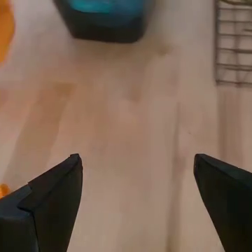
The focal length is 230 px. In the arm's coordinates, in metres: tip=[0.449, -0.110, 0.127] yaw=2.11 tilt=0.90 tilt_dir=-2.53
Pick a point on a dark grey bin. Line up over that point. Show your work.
Dark grey bin: pixel (101, 28)
Where the gripper would land: (139, 217)
Offset right in the picture ≈ -0.041 m
Offset up in the picture ≈ 0.246 m
Picture right, in the arm's axes = (cos(yaw), sin(yaw)) = (cos(2.11), sin(2.11)) = (-0.513, 0.858)
Picture up, in the arm's axes = (-sin(yaw), cos(yaw)) = (-0.858, -0.513)
Move = offset right × picture right + offset up × picture up = -0.041 × (-0.513, 0.858) + 0.246 × (-0.858, -0.513) = (-0.190, -0.161) m
Goal = tip + move = (0.449, -0.110) + (-0.190, -0.161) = (0.259, -0.271) m
Distance to move = √((-0.190)² + (-0.161)²) = 0.249 m
Already lined up (within 0.02 m)? 0.249 ≥ 0.02, so no
